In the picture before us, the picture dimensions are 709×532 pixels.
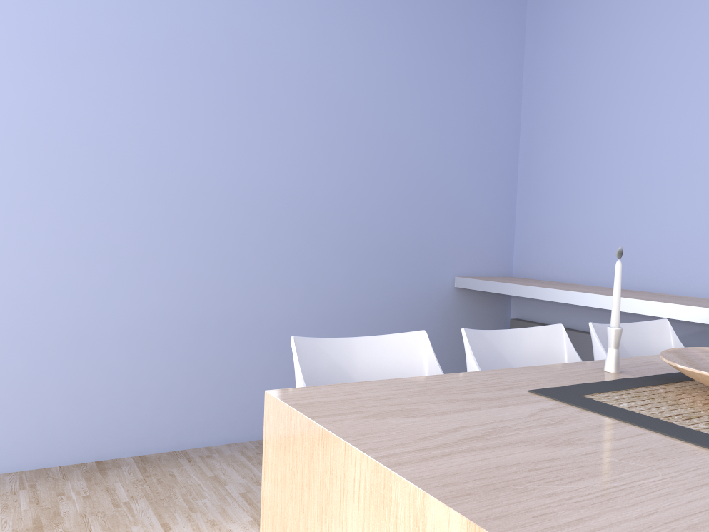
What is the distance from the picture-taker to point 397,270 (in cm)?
359

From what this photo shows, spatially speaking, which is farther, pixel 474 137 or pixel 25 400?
pixel 474 137

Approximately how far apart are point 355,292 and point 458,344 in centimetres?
80

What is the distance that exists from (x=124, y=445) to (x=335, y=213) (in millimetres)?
1527

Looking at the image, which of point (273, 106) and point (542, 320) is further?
point (542, 320)

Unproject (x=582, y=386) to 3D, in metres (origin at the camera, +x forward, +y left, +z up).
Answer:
(1.54, -0.56, -0.29)

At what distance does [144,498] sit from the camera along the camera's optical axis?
2483 millimetres

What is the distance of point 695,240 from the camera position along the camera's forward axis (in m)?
2.97

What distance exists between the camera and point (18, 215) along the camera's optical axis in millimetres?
2636

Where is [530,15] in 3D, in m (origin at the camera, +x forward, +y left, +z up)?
(3.91, -1.09, 1.55)

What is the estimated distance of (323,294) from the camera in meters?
3.36

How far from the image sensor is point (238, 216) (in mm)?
3107

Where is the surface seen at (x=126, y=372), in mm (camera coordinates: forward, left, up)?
(2891, 1040, -486)

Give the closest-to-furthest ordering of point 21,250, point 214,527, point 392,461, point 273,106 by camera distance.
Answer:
point 392,461 < point 214,527 < point 21,250 < point 273,106

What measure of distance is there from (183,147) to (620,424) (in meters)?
2.33

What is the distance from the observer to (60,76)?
105 inches

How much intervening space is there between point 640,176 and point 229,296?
216 cm

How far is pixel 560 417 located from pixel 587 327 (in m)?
2.40

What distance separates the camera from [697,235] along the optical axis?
2.96 m

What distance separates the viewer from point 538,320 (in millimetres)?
3822

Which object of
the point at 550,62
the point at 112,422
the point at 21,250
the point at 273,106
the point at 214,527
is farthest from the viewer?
the point at 550,62

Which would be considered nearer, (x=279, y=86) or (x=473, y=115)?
(x=279, y=86)

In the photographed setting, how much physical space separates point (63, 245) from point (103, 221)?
193mm
